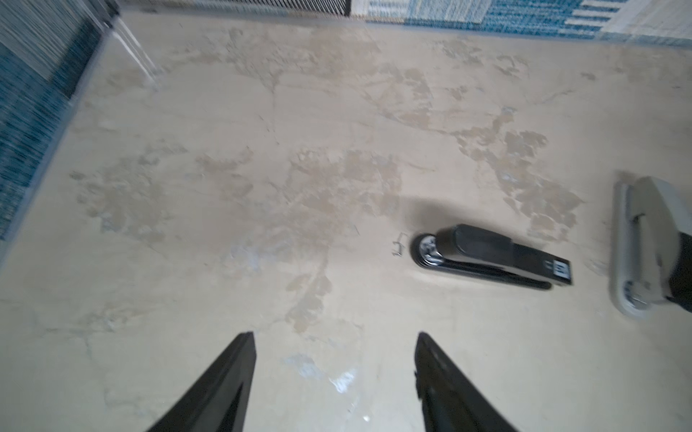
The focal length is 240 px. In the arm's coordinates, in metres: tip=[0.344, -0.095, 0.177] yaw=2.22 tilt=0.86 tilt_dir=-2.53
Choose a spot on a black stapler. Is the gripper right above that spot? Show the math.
Black stapler: pixel (490, 257)
Going straight down, the gripper lands at: (323, 329)
Error right in the picture ≈ 0.146 m
Error up in the picture ≈ 0.054 m
Picture right, in the arm's axes = (cos(yaw), sin(yaw)) = (cos(2.22), sin(2.22)) = (-0.605, 0.797)
Picture up, in the arm's axes = (-sin(yaw), cos(yaw)) = (-0.797, -0.605)
Move = error right × picture right + error up × picture up = 0.146 × (-0.605, 0.797) + 0.054 × (-0.797, -0.605) = (-0.131, 0.084) m
Goal = tip + move = (0.344, -0.095) + (-0.131, 0.084) = (0.213, -0.011) m
Length of the move = √((-0.131)² + 0.084²) = 0.156 m
Lined up (within 0.02 m)? 0.156 ≥ 0.02, so no
